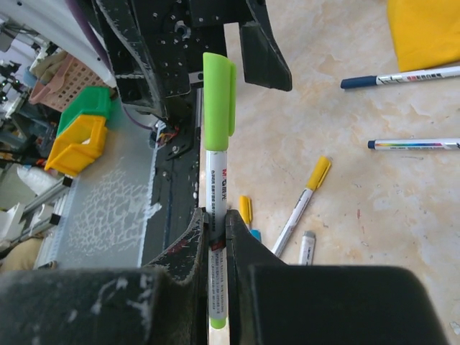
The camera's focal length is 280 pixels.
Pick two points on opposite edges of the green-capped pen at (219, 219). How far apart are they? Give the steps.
Actual span ≈ 13.2 cm
Endpoints: (219, 55), (219, 328)
Span in pixels = 328 - 55 = 273 px
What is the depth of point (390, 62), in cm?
33.1
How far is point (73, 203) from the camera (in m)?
0.75
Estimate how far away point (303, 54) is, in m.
0.43
